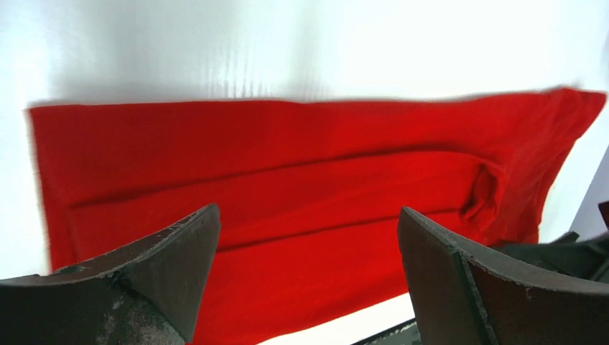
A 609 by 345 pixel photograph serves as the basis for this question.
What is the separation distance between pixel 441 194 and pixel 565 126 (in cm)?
23.6

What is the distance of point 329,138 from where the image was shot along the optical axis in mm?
241

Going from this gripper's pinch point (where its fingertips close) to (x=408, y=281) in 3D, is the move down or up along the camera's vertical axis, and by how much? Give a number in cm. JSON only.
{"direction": "down", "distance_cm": 2.8}

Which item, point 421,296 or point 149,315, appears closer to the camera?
point 149,315

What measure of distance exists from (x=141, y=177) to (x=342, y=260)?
19.2cm

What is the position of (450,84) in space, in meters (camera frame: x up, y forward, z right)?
(0.089, 0.300, 0.137)

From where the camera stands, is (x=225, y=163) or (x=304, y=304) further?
(x=304, y=304)

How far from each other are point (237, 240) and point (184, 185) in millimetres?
60

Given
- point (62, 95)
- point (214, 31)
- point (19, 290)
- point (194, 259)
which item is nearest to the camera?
point (19, 290)

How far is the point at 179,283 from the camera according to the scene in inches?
4.03

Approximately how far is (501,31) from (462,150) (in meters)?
0.13

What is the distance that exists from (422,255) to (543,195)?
0.50 m

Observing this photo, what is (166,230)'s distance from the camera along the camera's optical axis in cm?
10.8

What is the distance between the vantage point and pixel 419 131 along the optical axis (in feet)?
0.95

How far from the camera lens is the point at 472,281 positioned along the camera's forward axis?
8.2cm

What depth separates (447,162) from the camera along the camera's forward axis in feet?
1.07

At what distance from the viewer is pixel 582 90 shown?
1.402ft

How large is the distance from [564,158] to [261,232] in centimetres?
50.5

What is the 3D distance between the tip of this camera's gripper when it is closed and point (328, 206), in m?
0.12

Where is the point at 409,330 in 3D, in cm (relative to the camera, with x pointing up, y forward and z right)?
(-21.5, 42.8, 13.9)

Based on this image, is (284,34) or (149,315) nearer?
(149,315)

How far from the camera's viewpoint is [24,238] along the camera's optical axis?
16.4 cm

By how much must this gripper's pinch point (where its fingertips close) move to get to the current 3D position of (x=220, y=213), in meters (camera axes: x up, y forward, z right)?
(-0.009, 0.065, -0.060)

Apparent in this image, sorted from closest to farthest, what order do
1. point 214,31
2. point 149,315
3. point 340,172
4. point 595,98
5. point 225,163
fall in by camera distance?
point 149,315
point 214,31
point 225,163
point 340,172
point 595,98

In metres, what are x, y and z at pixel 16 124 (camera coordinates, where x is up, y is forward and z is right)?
(0.024, 0.147, -0.141)

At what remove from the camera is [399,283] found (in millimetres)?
358

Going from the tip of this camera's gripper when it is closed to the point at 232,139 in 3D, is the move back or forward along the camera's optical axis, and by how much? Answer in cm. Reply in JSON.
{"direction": "forward", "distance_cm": 5.2}
